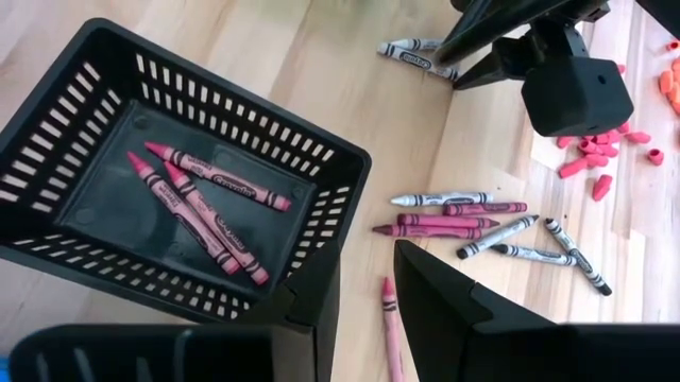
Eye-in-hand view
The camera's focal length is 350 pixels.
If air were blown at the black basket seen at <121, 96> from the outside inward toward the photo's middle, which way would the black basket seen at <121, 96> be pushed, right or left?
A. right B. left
A
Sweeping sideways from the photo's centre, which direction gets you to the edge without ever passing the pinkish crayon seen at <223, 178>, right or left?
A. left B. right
B
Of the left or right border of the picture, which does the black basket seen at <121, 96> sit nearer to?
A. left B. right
A
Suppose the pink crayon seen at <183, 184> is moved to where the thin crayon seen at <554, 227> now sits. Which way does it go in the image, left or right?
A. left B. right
B
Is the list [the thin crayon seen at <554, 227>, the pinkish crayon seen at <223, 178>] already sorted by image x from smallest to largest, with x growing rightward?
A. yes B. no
B
